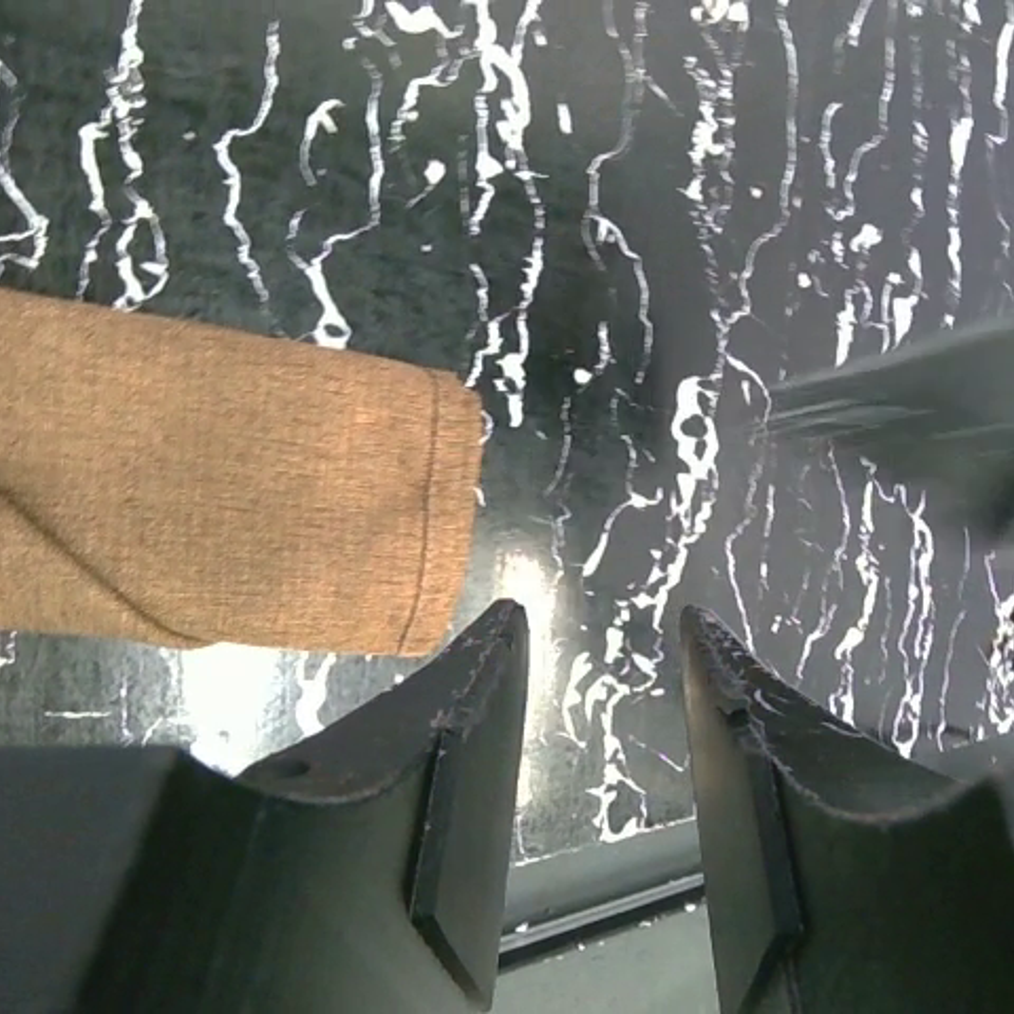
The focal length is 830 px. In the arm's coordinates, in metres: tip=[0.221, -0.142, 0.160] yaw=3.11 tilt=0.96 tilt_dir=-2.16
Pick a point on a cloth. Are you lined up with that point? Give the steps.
Cloth: pixel (159, 480)
Going straight down, the gripper lands at: (369, 545)
Gap right in the picture ≈ -0.055 m
Gap up in the picture ≈ 0.020 m
Picture right, in the arm's axes = (cos(yaw), sin(yaw)) = (cos(3.11), sin(3.11)) = (-1.000, 0.032)
Picture up, in the arm's axes = (-sin(yaw), cos(yaw)) = (-0.032, -1.000)
Move = gap right × picture right + gap up × picture up = -0.055 × (-1.000, 0.032) + 0.020 × (-0.032, -1.000) = (0.054, -0.022) m
Target = tip + move = (0.221, -0.142) + (0.054, -0.022) = (0.275, -0.164) m
Distance to move = √(0.054² + (-0.022)²) = 0.058 m
Lined up (within 0.02 m)? 0.058 ≥ 0.02, so no
